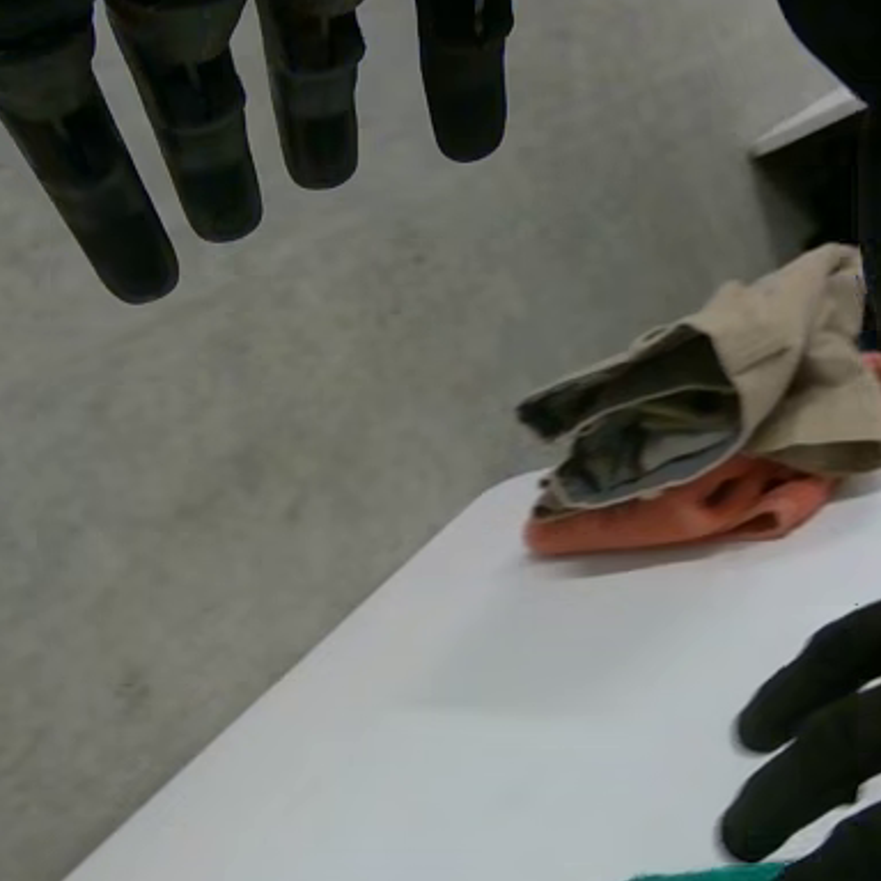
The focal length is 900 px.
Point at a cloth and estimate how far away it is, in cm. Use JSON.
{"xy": [758, 375], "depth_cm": 49.7}
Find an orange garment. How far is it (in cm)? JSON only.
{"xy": [753, 496], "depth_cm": 54.8}
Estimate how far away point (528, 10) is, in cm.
117.7
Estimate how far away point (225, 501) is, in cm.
74.4
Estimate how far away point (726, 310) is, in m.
0.517
